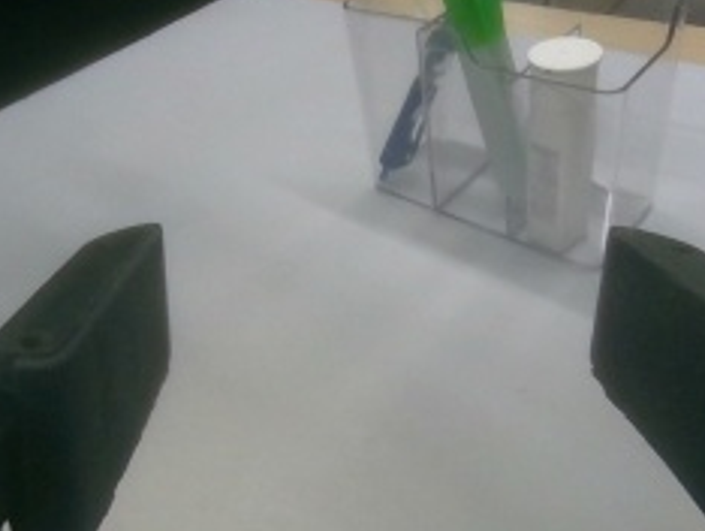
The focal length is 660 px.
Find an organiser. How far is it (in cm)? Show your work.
Position in the image: (516, 137)
Edge pixels: (364, 91), (663, 129)
Span in the image = sqrt((663 - 364)^2 + (129 - 91)^2) = 301 px
True span: about 12.9 cm
Distance from the camera = focal length * true span / span in the image = 660 * 12.9 / 301 = 28.3 cm
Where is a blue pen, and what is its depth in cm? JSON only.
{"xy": [399, 152], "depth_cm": 32.1}
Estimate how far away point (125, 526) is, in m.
0.225
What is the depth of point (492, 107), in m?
0.261
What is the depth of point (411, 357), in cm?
26.0
